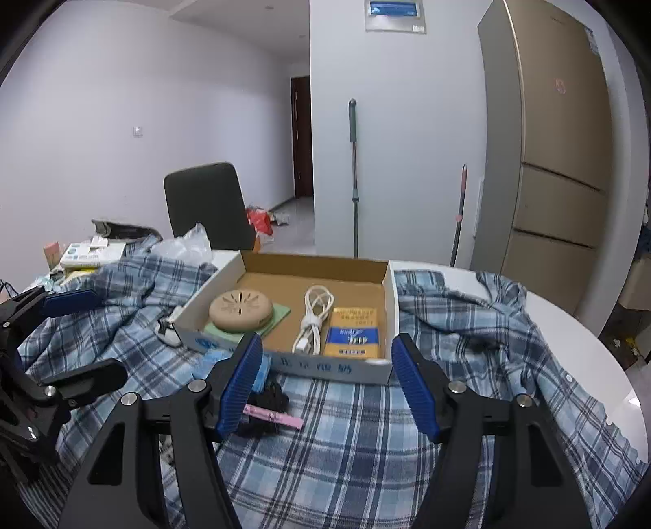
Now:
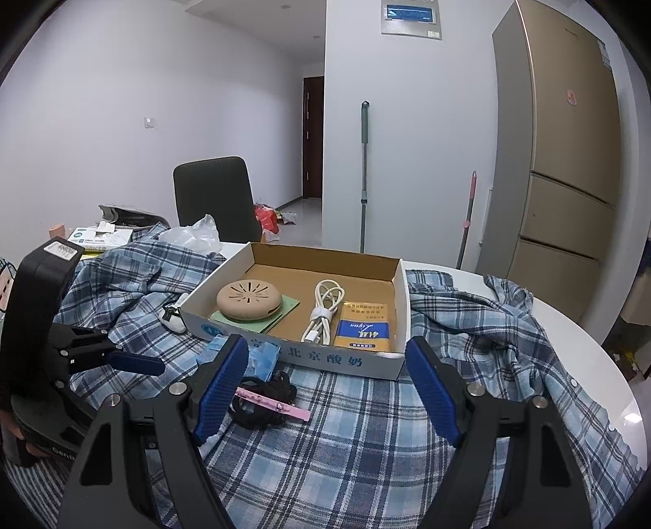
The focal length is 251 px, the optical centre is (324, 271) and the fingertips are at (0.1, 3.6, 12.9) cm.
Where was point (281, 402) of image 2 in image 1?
[274, 411]
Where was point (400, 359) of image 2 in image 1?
[389, 365]
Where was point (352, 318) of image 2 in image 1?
[342, 325]
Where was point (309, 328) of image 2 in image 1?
[300, 336]
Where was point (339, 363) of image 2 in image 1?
[329, 371]
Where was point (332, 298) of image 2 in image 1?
[322, 304]
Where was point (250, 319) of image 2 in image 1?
[242, 330]
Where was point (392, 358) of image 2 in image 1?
[381, 364]
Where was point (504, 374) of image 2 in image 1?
[496, 375]
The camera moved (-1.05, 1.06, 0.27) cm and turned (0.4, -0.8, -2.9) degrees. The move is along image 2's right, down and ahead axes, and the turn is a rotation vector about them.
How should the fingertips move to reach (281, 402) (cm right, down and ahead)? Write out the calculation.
Same point in image 1: (274, 411)
Lens distortion: too large to triangulate
Depth ≈ 17.1 cm
Right of the camera ≈ -3.3 cm
Down from the camera ≈ 10.0 cm
Offset = (right, down, depth) − fingertips = (-3.3, 10.0, 17.1) − (0.1, 3.6, 12.9) = (-3.4, 6.4, 4.2) cm
Between the fingers? no
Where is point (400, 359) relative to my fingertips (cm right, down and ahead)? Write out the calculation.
Same point in image 1: (389, 365)
Lens distortion: too large to triangulate
Depth ≈ 19.8 cm
Right of the camera ≈ 6.5 cm
Down from the camera ≈ 7.5 cm
Offset = (right, down, depth) − fingertips = (6.5, 7.5, 19.8) − (0.1, 3.6, 12.9) = (6.4, 3.9, 6.9) cm
Between the fingers? no
